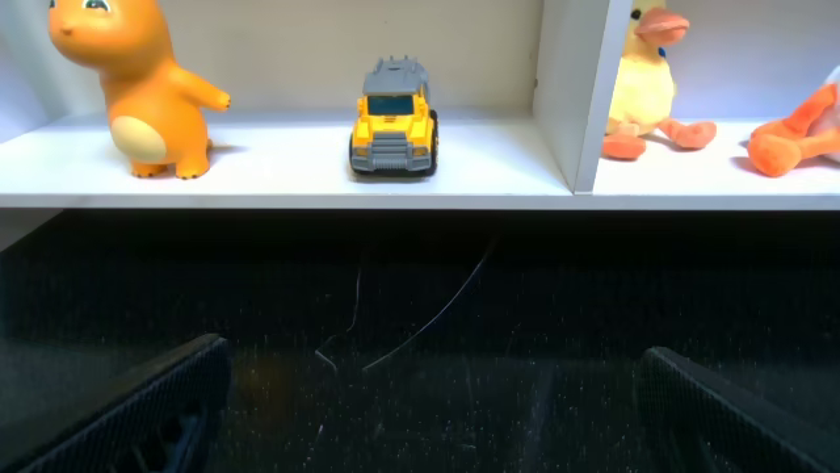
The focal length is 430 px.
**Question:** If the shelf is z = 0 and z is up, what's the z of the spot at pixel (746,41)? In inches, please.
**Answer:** 2.4 in

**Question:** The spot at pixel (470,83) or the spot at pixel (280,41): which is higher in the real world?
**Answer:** The spot at pixel (280,41)

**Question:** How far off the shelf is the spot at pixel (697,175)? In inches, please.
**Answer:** 0.0 in

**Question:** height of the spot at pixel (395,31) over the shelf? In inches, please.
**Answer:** 3.0 in

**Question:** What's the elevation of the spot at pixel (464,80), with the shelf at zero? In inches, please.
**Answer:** 1.1 in

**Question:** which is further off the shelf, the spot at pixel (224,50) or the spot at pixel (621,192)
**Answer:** The spot at pixel (224,50)

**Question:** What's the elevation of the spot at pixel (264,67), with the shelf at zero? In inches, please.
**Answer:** 1.8 in

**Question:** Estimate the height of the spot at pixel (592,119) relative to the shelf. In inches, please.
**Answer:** 2.0 in

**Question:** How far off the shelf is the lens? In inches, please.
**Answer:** 5.7 in

